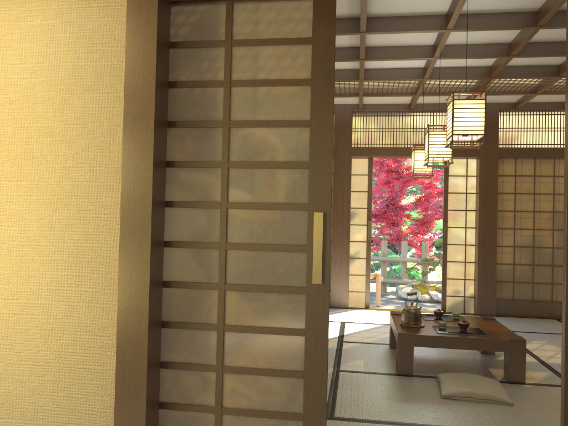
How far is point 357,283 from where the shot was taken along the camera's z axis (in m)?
7.34

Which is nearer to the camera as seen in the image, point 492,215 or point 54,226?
point 54,226

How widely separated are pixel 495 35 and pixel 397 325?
9.31 feet

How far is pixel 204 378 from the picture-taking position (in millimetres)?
2176

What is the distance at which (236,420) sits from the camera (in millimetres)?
2151

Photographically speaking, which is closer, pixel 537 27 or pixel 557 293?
pixel 537 27

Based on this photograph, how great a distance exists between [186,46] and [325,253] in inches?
44.0

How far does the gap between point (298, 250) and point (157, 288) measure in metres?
0.63

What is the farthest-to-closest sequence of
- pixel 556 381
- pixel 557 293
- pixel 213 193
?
pixel 557 293 > pixel 556 381 > pixel 213 193

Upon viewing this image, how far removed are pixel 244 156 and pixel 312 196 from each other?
348mm

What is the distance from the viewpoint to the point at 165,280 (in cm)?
221

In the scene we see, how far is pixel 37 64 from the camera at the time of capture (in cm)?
218

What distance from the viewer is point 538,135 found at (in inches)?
272

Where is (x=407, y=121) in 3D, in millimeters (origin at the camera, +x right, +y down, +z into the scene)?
(1809, -1331, 7177)

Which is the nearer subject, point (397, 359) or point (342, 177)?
point (397, 359)

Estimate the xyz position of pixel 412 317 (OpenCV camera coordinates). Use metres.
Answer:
(1.14, 0.92, 4.34)

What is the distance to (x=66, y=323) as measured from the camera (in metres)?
2.14

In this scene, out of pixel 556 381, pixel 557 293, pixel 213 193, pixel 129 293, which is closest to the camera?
pixel 129 293

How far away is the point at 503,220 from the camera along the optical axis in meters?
6.96

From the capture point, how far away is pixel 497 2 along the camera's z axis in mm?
3920

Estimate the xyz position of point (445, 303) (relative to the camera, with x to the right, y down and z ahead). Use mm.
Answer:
(2340, 1309, 7142)

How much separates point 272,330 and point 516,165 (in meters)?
5.96

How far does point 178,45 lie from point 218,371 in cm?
147
